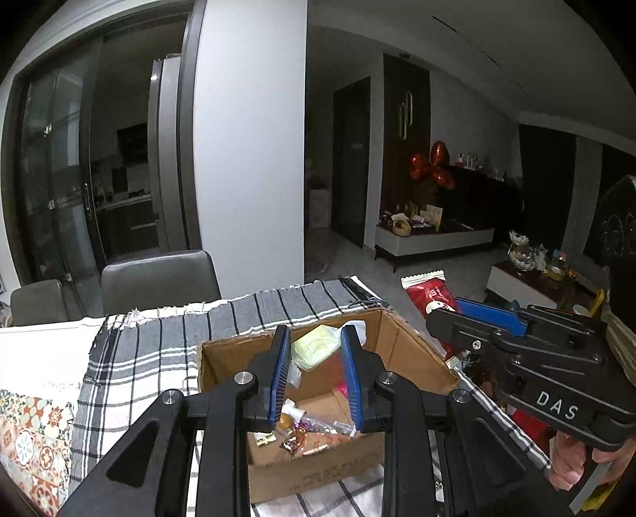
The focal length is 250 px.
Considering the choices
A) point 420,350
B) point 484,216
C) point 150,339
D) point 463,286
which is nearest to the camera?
point 420,350

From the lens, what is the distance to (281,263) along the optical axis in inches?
57.33

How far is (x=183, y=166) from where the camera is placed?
1.026 m

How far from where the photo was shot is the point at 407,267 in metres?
2.412

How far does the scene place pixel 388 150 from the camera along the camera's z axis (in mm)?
2164

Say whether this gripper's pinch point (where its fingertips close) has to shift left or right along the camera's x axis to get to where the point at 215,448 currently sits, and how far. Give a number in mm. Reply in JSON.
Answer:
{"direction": "left", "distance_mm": 26}

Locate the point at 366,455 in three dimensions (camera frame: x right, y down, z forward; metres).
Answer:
(0.048, 0.172, 0.177)

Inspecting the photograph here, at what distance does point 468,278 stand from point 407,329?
244.1 centimetres

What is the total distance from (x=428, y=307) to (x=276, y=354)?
97mm

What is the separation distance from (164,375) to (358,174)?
284.9cm

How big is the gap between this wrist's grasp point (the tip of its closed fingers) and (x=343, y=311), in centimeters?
42.8

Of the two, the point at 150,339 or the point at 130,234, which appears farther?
the point at 130,234

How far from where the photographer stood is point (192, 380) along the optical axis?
1.143 ft

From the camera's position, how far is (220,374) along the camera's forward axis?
252 millimetres

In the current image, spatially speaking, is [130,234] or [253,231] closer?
[253,231]

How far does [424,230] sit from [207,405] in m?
2.555

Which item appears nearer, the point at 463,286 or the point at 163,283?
the point at 163,283

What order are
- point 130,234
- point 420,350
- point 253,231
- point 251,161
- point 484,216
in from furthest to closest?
point 484,216, point 130,234, point 253,231, point 251,161, point 420,350

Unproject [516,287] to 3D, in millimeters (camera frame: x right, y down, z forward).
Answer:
(1514, 125, 1370)

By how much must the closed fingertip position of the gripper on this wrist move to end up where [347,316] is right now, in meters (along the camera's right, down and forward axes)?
(0.039, 0.020, 0.157)

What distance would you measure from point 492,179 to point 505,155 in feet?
2.802

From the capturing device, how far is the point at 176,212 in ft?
3.938

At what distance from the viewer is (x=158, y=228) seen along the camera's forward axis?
131.3cm

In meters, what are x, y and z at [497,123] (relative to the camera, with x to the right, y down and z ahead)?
(2.814, -2.269, 2.457)

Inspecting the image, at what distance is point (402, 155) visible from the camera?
2.213 m

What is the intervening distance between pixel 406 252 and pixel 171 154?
211.3 cm

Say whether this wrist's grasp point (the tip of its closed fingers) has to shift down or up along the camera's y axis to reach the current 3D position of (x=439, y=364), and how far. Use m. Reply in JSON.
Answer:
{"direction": "down", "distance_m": 0.062}
